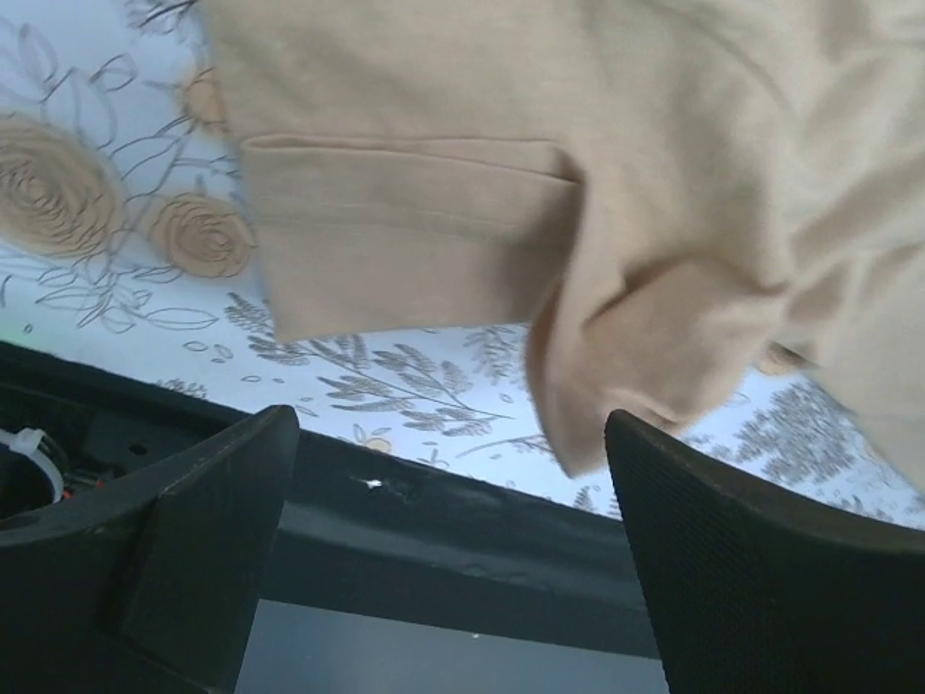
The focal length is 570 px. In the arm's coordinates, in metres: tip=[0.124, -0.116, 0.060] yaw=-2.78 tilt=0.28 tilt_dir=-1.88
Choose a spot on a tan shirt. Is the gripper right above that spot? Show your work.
Tan shirt: at (578, 174)
Going straight down, the gripper lands at: (421, 316)
Offset right in the picture ≈ 0.046 m
Offset up in the picture ≈ 0.047 m
Picture right, in the arm's axes = (cos(yaw), sin(yaw)) = (cos(-2.78), sin(-2.78)) = (-0.935, -0.354)
Picture up, in the arm's axes = (-sin(yaw), cos(yaw)) = (0.354, -0.935)
Move = offset right × picture right + offset up × picture up = 0.046 × (-0.935, -0.354) + 0.047 × (0.354, -0.935) = (-0.026, -0.060) m
Target = tip + move = (0.124, -0.116) + (-0.026, -0.060) = (0.098, -0.176) m
Distance to move = √((-0.026)² + (-0.060)²) = 0.065 m
Lined up (within 0.02 m)? 0.065 ≥ 0.02, so no
